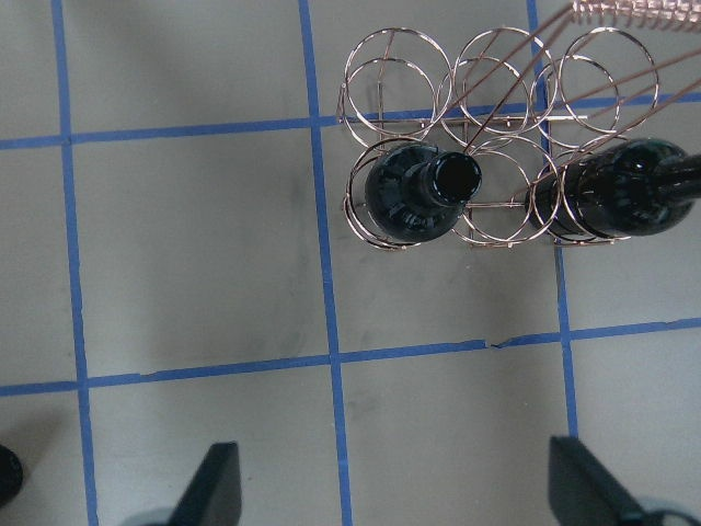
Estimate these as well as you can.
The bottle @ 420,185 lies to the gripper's right.
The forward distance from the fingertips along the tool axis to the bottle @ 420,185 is 133 mm.
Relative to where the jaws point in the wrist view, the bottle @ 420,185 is 90 mm up.
